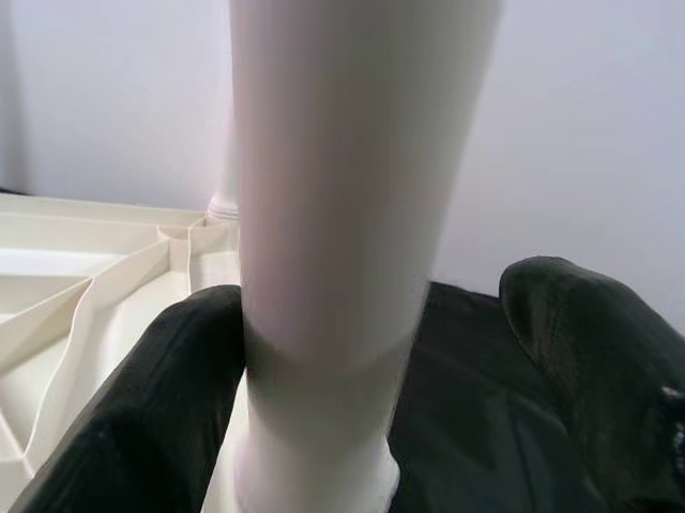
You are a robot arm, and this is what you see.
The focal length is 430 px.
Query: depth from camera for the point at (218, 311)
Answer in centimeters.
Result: The camera is 8.2 cm from the point at (218, 311).
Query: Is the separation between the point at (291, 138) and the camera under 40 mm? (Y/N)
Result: N.
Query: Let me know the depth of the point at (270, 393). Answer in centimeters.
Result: That's 8.7 cm.
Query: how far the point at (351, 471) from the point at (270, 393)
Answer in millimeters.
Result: My estimate is 29 mm.
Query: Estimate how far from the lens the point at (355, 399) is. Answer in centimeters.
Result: Roughly 8.5 cm.
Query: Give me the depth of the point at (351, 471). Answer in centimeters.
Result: Maybe 9.7 cm.
